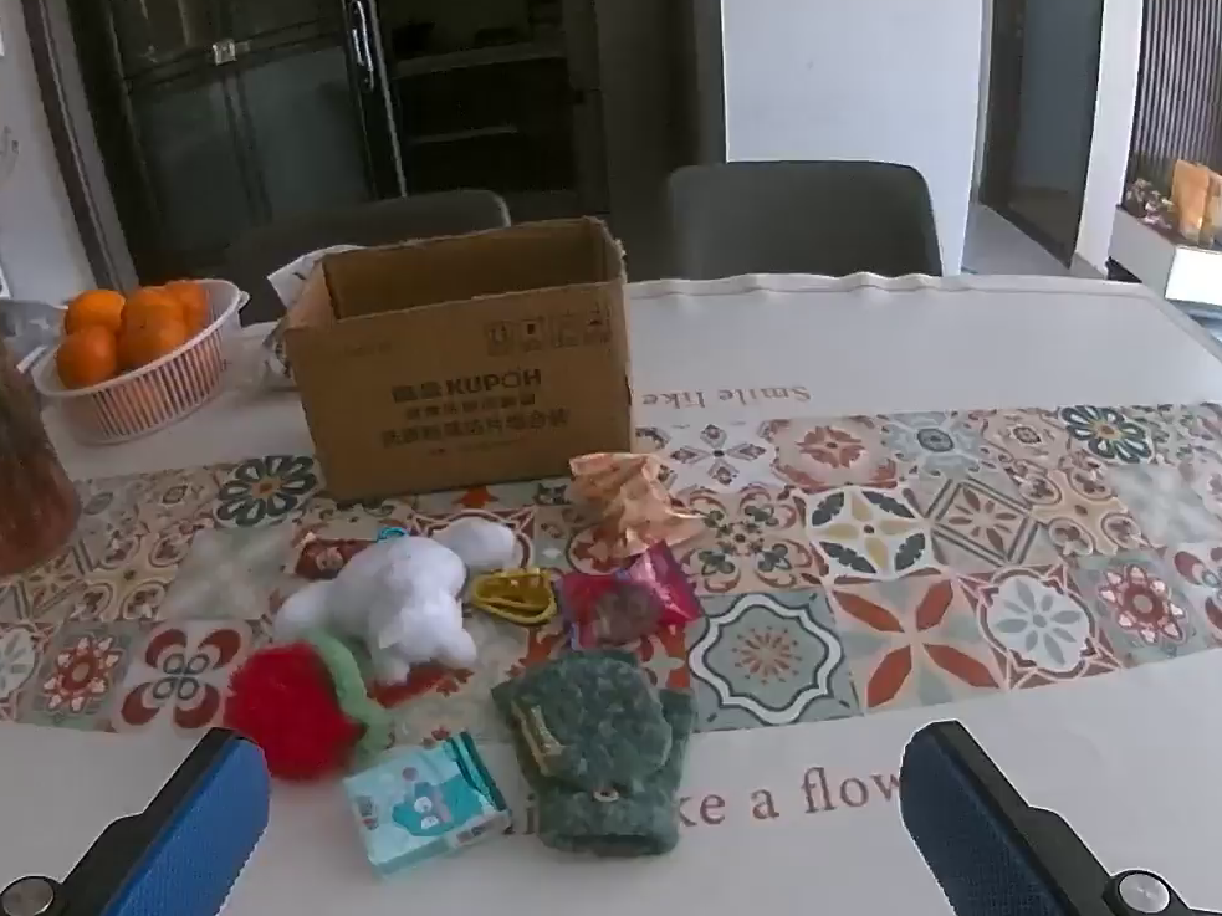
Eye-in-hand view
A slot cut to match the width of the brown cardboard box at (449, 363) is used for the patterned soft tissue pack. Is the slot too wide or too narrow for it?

Too wide.

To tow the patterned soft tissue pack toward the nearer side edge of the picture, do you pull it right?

No.

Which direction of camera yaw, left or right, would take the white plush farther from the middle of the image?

Right.

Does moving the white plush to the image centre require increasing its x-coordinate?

Yes.

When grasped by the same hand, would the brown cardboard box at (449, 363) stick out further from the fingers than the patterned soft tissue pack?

Yes.

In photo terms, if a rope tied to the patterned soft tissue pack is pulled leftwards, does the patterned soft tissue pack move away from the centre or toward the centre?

Away from the centre.

